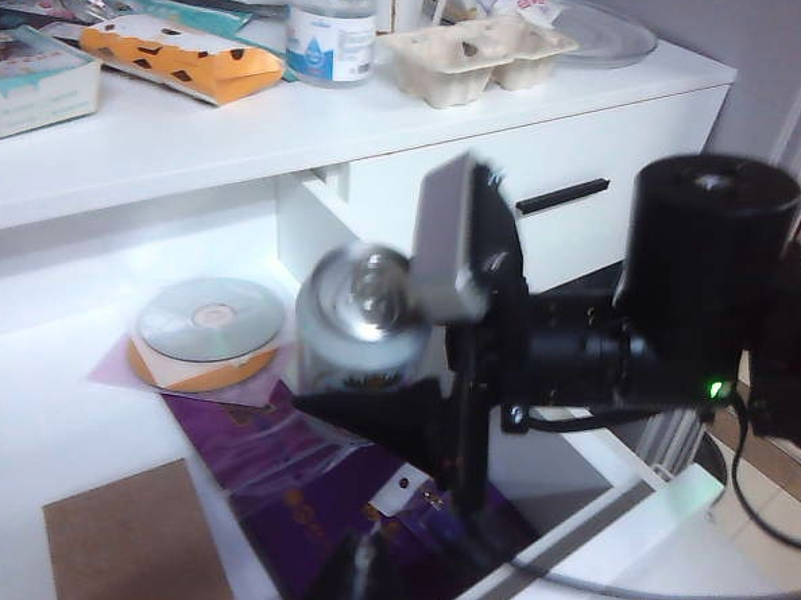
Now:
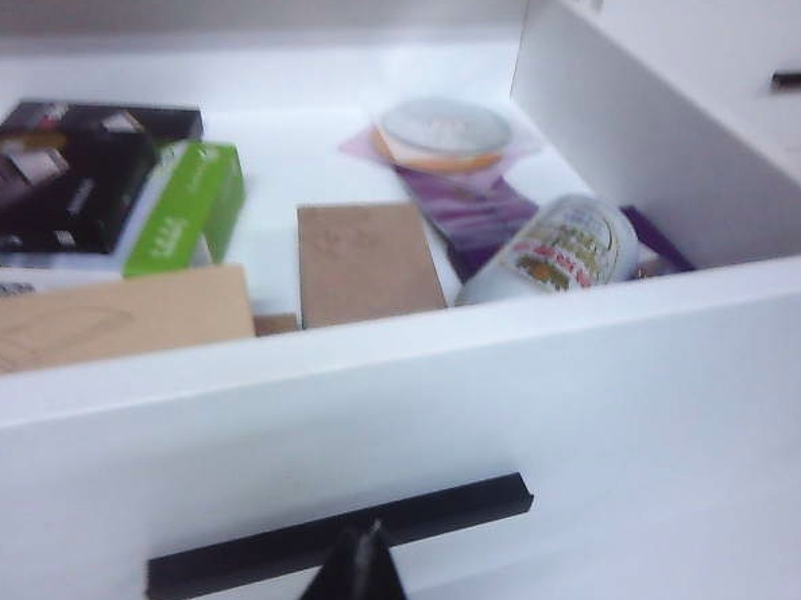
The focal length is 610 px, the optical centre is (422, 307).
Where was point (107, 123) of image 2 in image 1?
out of view
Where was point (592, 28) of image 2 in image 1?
[341, 226]
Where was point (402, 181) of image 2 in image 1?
[169, 413]
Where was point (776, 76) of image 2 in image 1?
[518, 206]
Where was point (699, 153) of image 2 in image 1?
hidden
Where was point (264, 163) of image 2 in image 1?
[1, 421]
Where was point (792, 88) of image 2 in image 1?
[531, 211]
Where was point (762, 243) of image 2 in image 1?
[522, 459]
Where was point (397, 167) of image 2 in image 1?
[161, 394]
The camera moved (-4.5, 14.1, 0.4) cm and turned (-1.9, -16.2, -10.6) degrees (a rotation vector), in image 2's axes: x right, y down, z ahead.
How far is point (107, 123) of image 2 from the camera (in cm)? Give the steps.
In image 1: out of view, so can't triangulate
Depth by eye ~ 49.0 cm
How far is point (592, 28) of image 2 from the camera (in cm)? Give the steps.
In image 1: (341, 226)
Lens distortion: small
Without the rotation = (341, 226) rotated by (1.9, 16.2, 10.6) degrees = (532, 207)
Disparity in y = 207 - 28 = 179 px
Pixels from centre = 207 - 307 = -100 px
Depth = (focal length * move down - pixels from centre * move ahead) / disparity = (610 * 14.1 - (-100) * 0.4) / 179 = (8601 - (-40)) / 179 = 8641 / 179 = 48.3 cm
